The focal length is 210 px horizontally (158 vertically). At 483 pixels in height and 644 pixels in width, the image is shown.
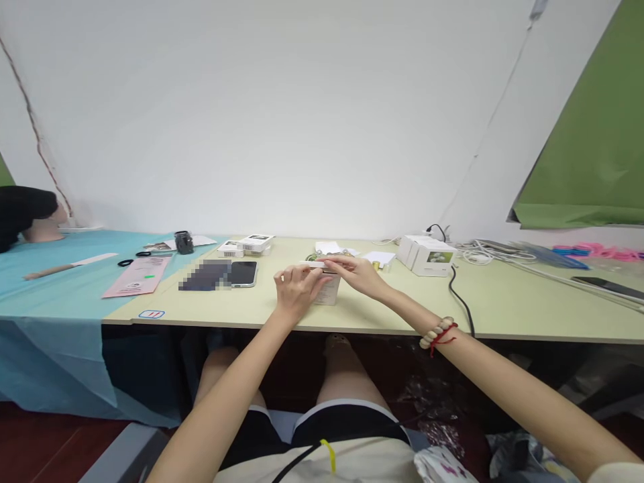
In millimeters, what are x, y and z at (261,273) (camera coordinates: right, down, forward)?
(-157, 112, 532)

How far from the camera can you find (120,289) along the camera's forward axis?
0.391 metres

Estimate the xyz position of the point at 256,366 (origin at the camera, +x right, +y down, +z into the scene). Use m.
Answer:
(-0.087, 0.220, 0.275)

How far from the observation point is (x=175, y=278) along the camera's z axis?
44.9cm

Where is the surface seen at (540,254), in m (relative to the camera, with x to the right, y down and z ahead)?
(0.750, 0.060, 0.848)

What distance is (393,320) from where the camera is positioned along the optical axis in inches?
15.99

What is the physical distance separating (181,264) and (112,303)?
0.183 meters

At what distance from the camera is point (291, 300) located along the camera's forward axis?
348mm

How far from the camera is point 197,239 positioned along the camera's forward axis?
72.8cm

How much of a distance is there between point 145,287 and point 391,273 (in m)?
0.602

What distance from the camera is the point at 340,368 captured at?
0.570m

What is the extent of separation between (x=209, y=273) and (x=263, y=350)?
29.1 centimetres

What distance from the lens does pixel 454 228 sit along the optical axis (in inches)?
37.17

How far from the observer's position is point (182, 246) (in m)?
0.599

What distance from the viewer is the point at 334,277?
15.06 inches

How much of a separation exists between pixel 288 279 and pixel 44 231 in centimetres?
96.2

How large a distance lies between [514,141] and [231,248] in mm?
1050
